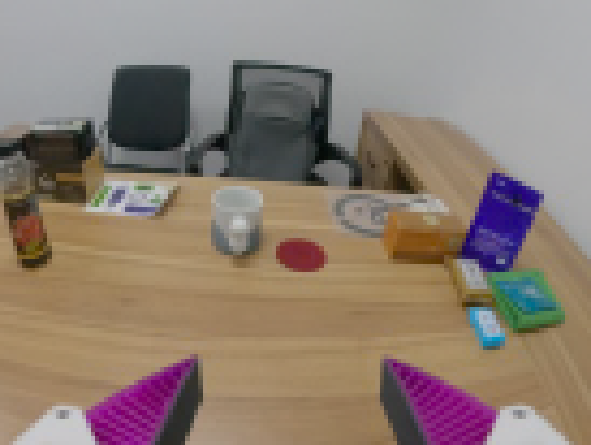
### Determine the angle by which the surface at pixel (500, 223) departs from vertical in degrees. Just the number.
9

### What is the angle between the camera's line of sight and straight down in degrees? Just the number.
57

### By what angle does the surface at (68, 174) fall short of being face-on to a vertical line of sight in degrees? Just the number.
88

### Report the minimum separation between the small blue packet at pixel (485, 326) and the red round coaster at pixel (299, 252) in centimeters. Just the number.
27.0

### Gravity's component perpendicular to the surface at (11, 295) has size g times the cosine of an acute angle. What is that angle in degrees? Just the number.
0

